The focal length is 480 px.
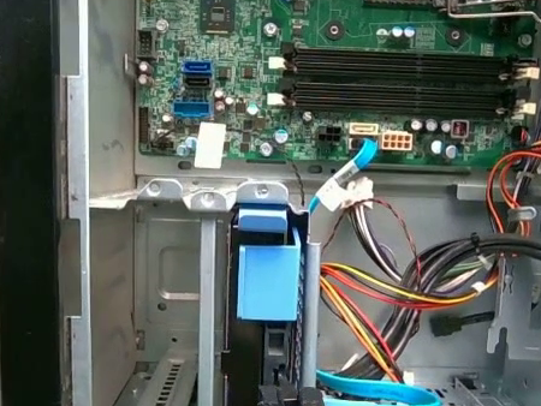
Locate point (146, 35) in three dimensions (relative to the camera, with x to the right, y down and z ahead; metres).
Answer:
(-0.074, -0.100, 0.286)

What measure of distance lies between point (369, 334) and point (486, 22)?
20.4 cm

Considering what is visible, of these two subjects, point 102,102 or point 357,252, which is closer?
point 102,102

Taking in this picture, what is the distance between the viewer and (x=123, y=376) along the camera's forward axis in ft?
0.888

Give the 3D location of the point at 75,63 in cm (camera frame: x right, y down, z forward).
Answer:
(-6.0, -4.3, 14.7)

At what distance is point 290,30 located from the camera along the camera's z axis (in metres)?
0.295

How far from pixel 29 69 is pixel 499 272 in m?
0.249

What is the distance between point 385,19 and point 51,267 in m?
0.245

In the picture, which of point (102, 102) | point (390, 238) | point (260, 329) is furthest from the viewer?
point (390, 238)

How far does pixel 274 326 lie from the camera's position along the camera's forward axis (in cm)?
16.9

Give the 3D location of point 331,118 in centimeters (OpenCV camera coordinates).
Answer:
(3.8, -5.2, 29.9)

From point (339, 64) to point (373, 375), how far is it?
182 mm

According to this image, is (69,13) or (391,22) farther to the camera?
(391,22)

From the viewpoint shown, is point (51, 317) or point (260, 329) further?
point (260, 329)

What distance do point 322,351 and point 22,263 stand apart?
0.230 m

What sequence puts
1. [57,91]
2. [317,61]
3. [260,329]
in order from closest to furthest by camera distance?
[57,91] → [260,329] → [317,61]

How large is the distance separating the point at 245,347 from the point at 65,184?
0.083 m

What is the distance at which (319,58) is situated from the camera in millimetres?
292

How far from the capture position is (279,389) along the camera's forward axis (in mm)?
157

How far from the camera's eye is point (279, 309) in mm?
164

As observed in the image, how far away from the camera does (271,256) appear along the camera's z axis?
163 millimetres

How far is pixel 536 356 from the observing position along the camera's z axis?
0.269m

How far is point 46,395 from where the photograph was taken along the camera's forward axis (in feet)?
0.480
